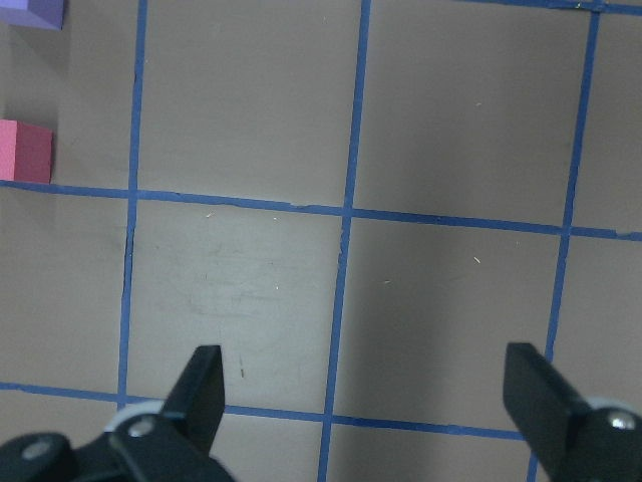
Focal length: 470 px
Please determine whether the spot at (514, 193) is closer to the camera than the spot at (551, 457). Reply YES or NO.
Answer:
NO
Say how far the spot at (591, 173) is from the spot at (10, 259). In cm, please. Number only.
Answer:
65.1
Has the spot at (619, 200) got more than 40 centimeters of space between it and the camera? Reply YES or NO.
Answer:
YES
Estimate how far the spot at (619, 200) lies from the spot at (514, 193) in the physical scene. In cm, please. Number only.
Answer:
11.4
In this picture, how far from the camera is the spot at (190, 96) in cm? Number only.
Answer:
50.9
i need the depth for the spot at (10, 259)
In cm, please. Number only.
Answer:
52.9
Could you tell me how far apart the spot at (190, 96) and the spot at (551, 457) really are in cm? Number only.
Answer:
49.3
